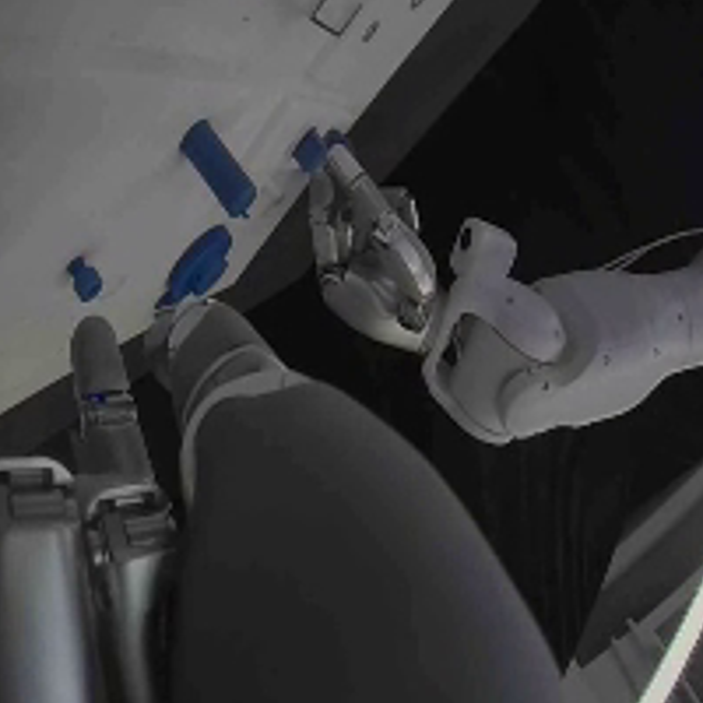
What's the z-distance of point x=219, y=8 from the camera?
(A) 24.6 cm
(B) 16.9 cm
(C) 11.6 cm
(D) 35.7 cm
(B)

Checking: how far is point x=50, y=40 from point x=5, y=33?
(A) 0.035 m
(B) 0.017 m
(B)

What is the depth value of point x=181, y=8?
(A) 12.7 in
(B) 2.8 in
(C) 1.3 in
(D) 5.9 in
(D)

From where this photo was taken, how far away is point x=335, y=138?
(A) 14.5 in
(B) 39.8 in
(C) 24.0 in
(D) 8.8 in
(A)

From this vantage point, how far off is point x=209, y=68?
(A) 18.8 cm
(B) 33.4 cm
(A)

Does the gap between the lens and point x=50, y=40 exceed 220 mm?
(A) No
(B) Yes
(A)

